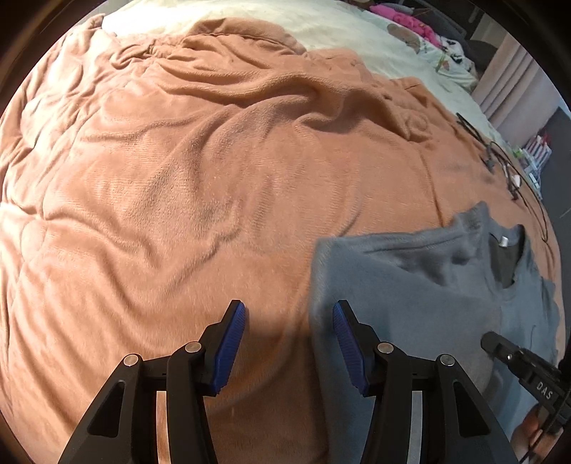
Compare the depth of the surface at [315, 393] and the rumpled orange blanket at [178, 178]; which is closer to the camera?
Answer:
The surface at [315, 393] is closer to the camera.
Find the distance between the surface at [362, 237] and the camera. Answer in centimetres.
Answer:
Close to 14.3 centimetres.
